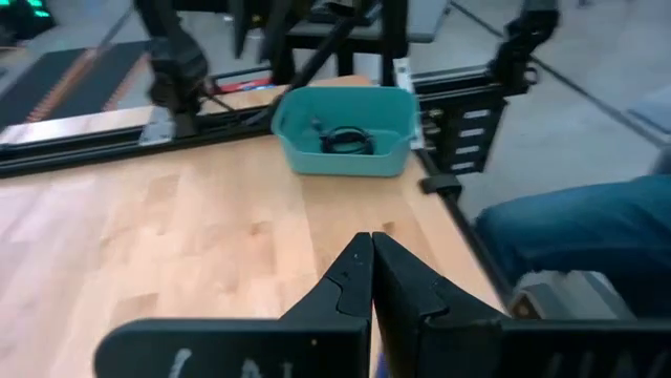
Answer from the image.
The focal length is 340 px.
- the teal tray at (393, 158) distance along gripper axis: 36.2cm
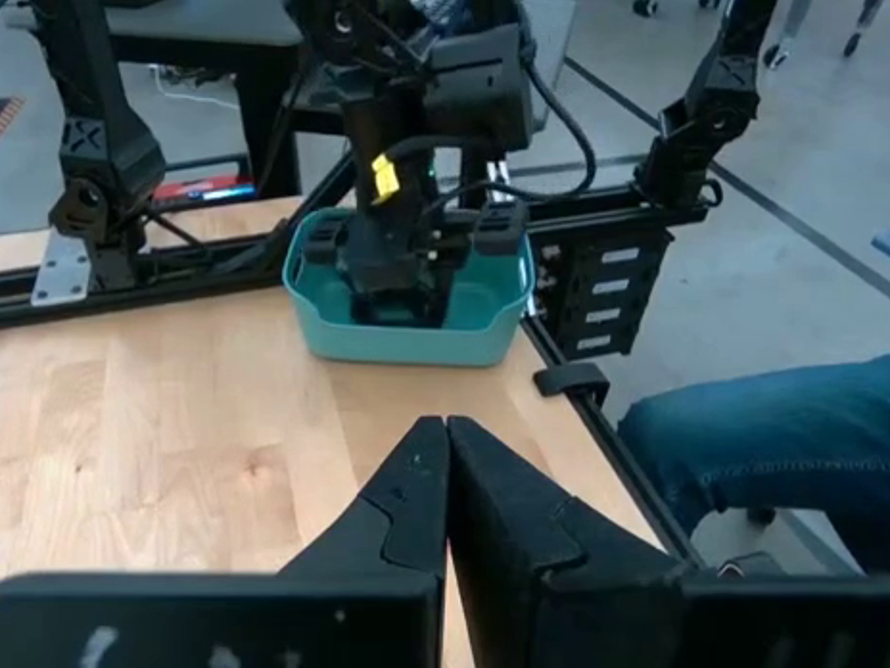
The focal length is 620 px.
- the teal tray at (409, 342) distance along gripper axis: 38.8cm
